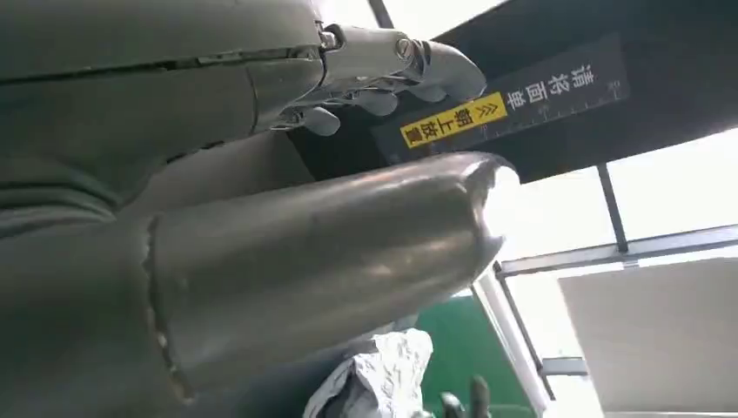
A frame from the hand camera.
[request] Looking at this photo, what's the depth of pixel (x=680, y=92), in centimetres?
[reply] 21.7 cm
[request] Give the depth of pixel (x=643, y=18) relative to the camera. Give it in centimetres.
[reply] 20.5 cm
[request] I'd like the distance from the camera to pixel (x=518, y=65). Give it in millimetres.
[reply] 238 mm
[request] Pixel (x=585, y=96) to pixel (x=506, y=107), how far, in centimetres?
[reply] 4.8 cm
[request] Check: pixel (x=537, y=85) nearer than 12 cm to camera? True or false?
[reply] false
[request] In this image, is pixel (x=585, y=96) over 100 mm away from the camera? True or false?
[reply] true
